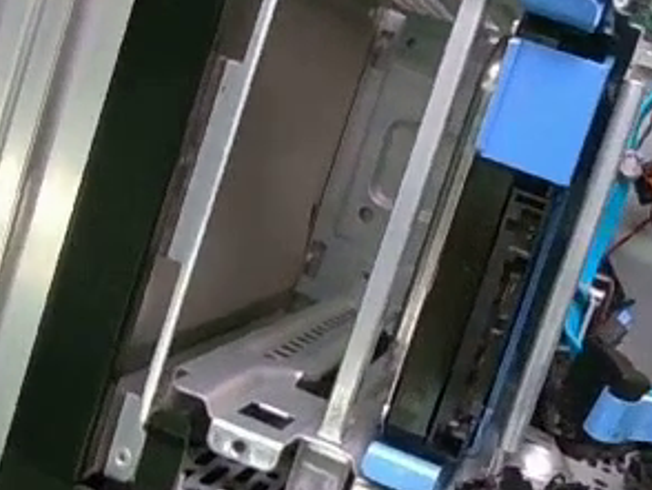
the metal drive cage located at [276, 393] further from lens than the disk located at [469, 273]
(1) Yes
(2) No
1

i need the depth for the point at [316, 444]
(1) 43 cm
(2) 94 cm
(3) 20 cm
3

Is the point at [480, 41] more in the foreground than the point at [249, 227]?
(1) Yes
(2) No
1

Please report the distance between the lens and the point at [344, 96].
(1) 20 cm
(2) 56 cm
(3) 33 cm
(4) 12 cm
3

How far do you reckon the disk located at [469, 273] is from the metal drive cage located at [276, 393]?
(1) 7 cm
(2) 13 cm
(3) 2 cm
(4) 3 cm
1

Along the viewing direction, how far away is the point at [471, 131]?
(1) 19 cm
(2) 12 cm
1

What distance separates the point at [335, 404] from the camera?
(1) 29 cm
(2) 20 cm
2

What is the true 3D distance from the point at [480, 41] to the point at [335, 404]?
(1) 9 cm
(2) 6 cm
1

